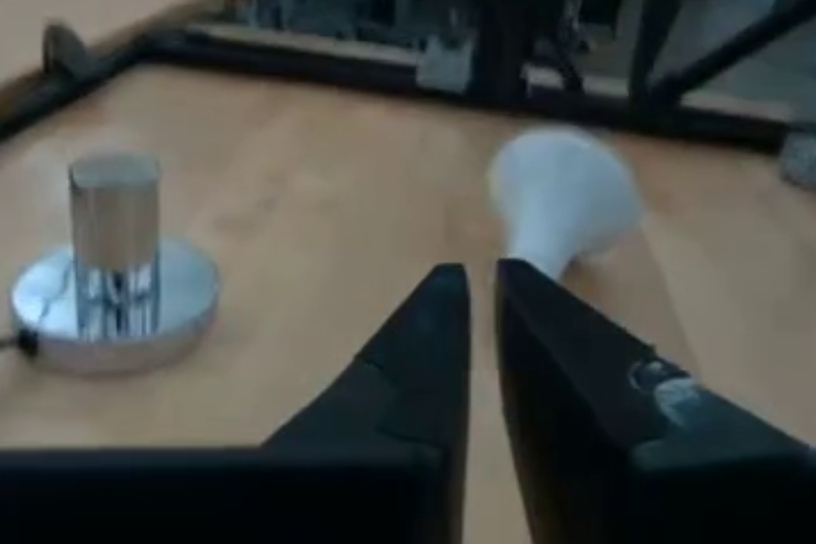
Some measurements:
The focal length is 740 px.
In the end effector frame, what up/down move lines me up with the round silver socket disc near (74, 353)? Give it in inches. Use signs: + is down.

5.3

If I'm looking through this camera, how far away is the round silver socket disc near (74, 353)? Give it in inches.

13.0

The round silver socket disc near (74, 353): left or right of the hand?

left

